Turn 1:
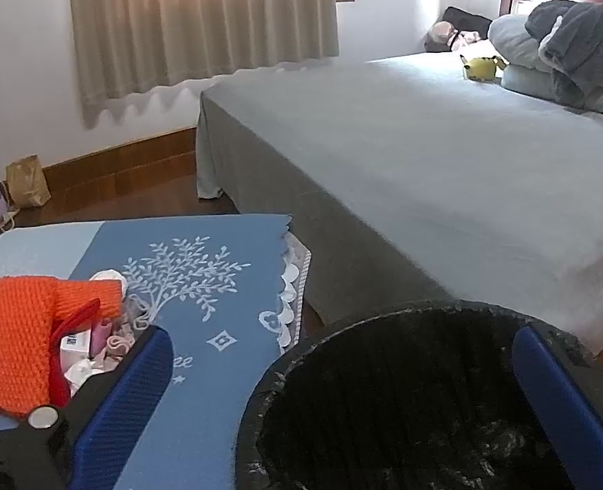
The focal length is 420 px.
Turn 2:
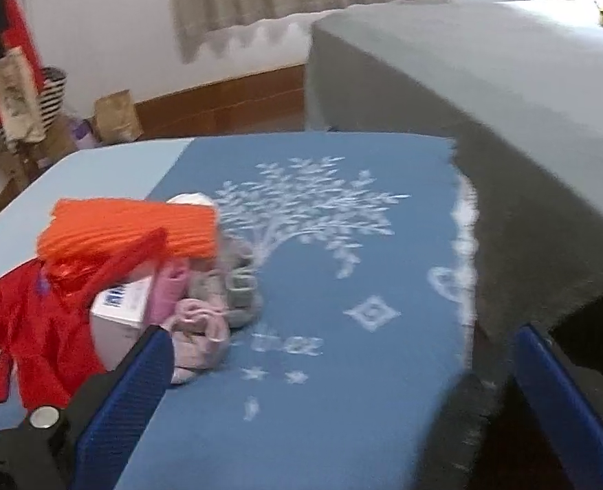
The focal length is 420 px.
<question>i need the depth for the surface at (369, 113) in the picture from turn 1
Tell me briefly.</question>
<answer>49.0 inches from the camera.</answer>
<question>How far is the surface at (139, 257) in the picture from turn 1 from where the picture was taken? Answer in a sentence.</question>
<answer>I'd say 23.5 inches.</answer>
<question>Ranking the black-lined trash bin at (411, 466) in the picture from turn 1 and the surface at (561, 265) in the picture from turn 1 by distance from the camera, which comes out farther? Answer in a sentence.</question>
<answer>The surface at (561, 265) in the picture from turn 1 sits farther back.</answer>
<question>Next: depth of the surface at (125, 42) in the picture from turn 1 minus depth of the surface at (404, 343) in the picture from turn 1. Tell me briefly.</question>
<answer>Around 57.8 inches, I think.</answer>
